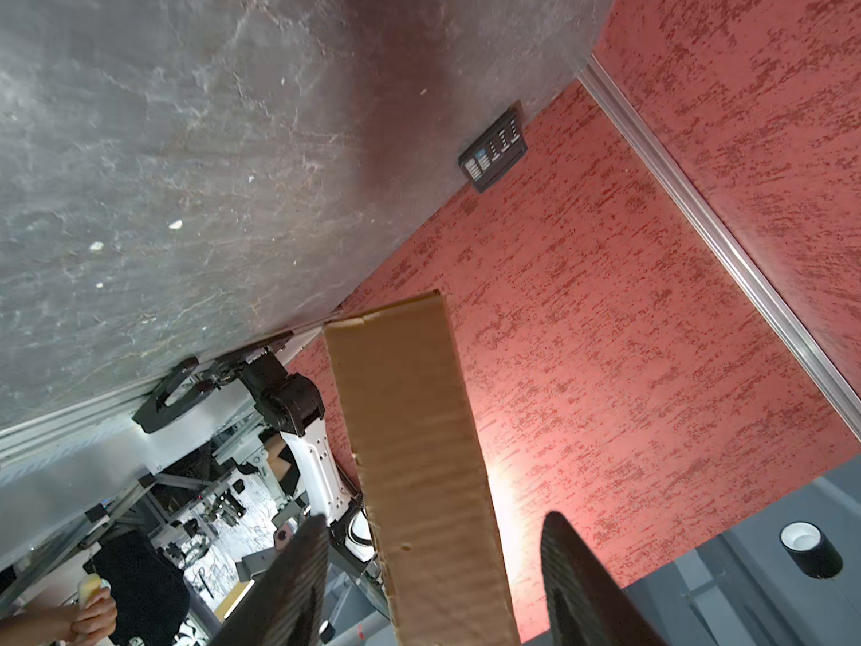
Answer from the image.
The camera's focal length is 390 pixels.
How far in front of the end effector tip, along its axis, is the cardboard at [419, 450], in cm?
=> 6
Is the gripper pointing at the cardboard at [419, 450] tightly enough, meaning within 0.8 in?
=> no
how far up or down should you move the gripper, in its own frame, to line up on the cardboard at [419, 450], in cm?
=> 3 down
